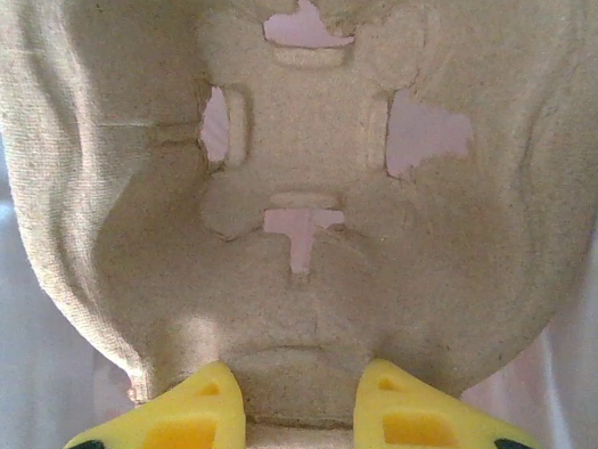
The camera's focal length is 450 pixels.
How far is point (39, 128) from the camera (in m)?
0.076
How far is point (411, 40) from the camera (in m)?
0.085
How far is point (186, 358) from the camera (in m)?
0.095
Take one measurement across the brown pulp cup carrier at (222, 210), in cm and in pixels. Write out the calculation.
Actual size ≈ 10.6 cm
Edge pixels: (16, 210), (596, 210)
Size in the image = 596 - 16 = 580 px
